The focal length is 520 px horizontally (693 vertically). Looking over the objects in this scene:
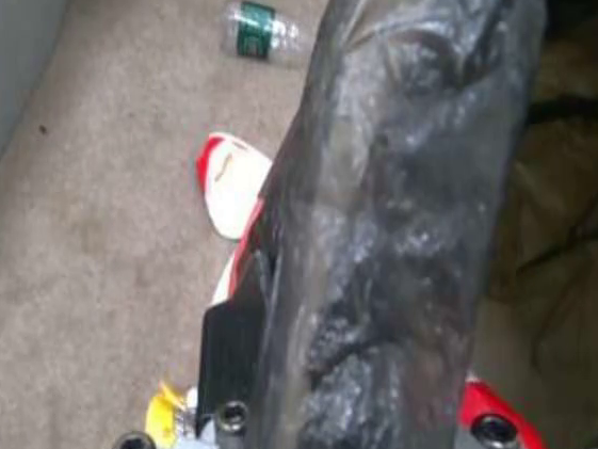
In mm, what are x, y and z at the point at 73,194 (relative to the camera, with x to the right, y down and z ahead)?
(-304, -30, 674)

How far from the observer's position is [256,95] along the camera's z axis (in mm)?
838

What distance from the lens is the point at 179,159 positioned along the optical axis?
0.742m

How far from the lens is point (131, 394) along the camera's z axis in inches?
21.43

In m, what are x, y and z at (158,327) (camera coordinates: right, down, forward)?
(-0.165, 0.092, 0.594)

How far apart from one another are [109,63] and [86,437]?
0.488m

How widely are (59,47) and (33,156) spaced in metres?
0.195

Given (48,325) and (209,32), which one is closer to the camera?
(48,325)

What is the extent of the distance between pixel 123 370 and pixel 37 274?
5.87 inches

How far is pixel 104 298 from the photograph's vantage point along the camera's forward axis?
0.601 meters

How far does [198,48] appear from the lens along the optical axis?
0.883 m

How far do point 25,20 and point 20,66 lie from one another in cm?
4.7

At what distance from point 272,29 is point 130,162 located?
0.967 feet

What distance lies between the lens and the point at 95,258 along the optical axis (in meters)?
0.628

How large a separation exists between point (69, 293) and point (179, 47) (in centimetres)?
40.5

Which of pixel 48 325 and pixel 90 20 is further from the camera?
pixel 90 20

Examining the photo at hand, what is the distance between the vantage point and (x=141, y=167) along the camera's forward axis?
720 millimetres

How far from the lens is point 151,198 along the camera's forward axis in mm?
694

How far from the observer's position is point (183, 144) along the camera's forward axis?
759 mm

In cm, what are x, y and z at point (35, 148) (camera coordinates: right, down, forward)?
(-37.0, -8.0, 70.2)
